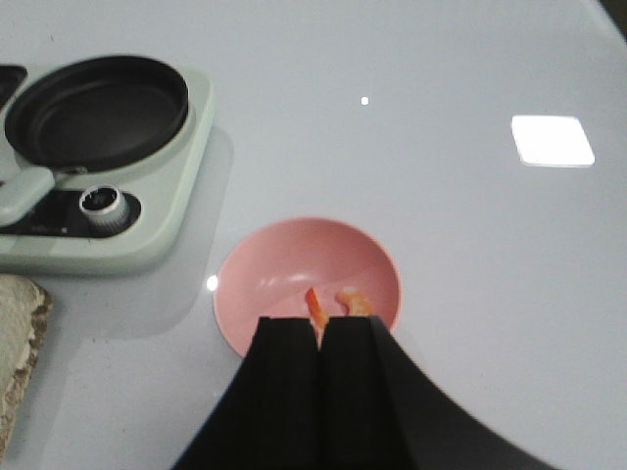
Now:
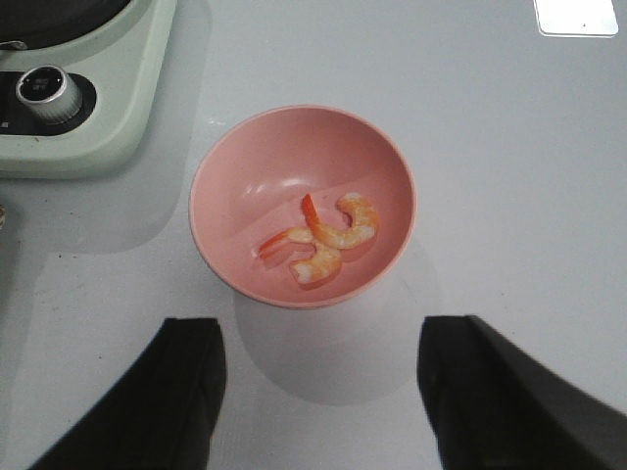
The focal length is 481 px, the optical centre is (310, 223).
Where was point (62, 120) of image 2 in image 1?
[112, 227]
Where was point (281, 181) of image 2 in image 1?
[289, 277]
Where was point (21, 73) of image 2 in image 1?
[81, 192]
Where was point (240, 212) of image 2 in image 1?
[253, 304]
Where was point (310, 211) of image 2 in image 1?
[312, 302]
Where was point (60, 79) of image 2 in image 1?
[114, 196]
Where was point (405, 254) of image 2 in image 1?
hidden
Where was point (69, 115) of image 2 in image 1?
[118, 223]
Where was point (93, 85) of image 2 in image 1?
[139, 201]
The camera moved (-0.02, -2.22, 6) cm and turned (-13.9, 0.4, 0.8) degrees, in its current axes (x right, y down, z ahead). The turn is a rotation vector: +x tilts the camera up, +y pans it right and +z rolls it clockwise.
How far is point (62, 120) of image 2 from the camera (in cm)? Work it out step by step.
Match in image 1: (112, 227)
Lens distortion: small
Without the rotation = (112, 227) rotated by (13.9, -0.4, -0.8) degrees = (102, 111)
Parallax in x = 102 - 62 = 40 px
Pixels from centre = 102 - 310 = -208 px
Depth = (focal length * move right - pixels from centre * move ahead) / parallax = (481 * (-0.02) - (-208) * 6) / 40 = (-9.62 - (-1248)) / 40 = 1238.38 / 40 = 31.0 cm
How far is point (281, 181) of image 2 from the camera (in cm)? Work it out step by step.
Match in image 1: (289, 277)
Lens distortion: small
Without the rotation = (289, 277) rotated by (13.9, -0.4, -0.8) degrees = (286, 160)
Parallax in y = 160 - 181 = -21 px
Pixels from centre = 160 - 223 = -63 px
Depth = (focal length * move down - pixels from centre * move ahead) / parallax = (481 * (-2.22) - (-63) * 6) / (-21) = (-1067.82 - (-378)) / (-21) = -689.82 / (-21) = 32.8 cm
